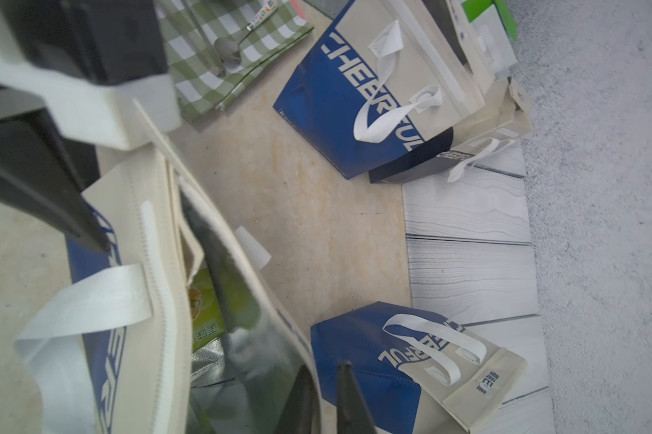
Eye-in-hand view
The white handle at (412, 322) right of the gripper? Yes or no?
Yes
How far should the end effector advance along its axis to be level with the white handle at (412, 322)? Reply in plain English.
Roughly 9 inches.
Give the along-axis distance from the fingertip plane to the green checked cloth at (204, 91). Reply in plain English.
About 12 inches along the axis.
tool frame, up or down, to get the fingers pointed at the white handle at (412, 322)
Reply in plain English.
Move down.
